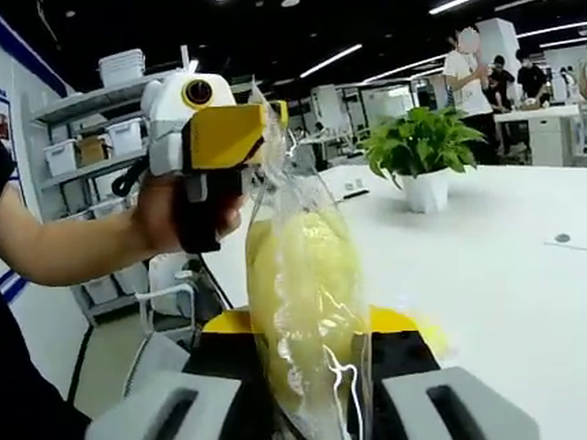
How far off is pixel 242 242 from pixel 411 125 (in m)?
0.68

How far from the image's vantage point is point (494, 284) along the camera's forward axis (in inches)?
16.33

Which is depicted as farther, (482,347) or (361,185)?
(361,185)

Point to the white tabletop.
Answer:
(556, 320)

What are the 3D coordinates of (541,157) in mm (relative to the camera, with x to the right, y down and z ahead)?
(2618, -550, 2172)

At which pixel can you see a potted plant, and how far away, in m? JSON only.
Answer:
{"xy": [423, 156], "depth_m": 0.695}

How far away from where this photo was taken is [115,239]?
25.1cm

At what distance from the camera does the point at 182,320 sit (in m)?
1.24

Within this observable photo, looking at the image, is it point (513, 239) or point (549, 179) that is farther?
point (549, 179)

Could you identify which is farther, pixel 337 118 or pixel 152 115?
pixel 337 118

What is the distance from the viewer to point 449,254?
1.855ft

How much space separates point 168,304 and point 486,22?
631.4 centimetres

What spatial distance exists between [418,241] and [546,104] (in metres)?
3.85

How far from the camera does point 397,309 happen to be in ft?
1.53

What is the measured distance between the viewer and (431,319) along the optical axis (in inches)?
16.22

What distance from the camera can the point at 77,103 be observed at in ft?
5.36

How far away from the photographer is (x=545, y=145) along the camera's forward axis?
2083mm

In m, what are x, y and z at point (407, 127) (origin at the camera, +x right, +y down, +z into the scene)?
(0.315, -0.251, 0.727)

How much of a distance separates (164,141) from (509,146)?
4.37 m
